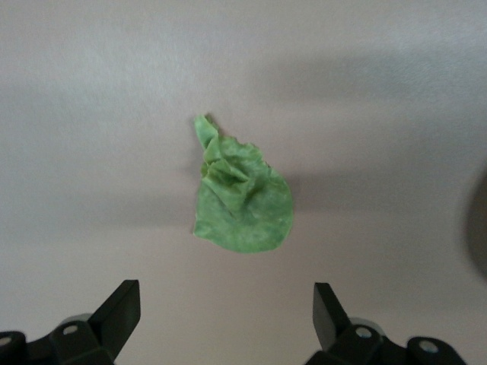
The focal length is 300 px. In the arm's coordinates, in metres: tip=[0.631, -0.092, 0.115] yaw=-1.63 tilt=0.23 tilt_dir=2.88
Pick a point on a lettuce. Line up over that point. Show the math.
Lettuce: at (242, 199)
Going straight down, the gripper lands at: (239, 217)
Offset right in the picture ≈ 0.003 m
Offset up in the picture ≈ 0.019 m
Picture right, in the arm's axes = (cos(yaw), sin(yaw)) = (cos(-1.63), sin(-1.63)) = (-0.059, -0.998)
Picture up, in the arm's axes = (-sin(yaw), cos(yaw)) = (0.998, -0.059)
Move = offset right × picture right + offset up × picture up = 0.003 × (-0.059, -0.998) + 0.019 × (0.998, -0.059) = (0.019, -0.004) m
Goal = tip + move = (0.631, -0.092) + (0.019, -0.004) = (0.650, -0.096) m
Distance to move = √(0.019² + (-0.004)²) = 0.019 m
Already lined up (within 0.02 m)? 0.019 < 0.02, so yes
